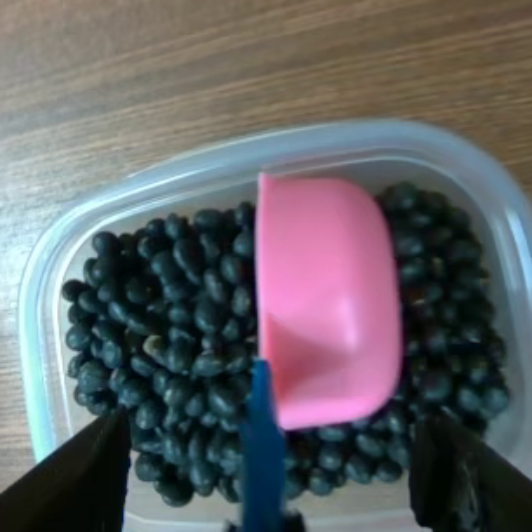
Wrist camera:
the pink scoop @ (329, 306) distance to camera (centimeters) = 14
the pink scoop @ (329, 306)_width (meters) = 0.04
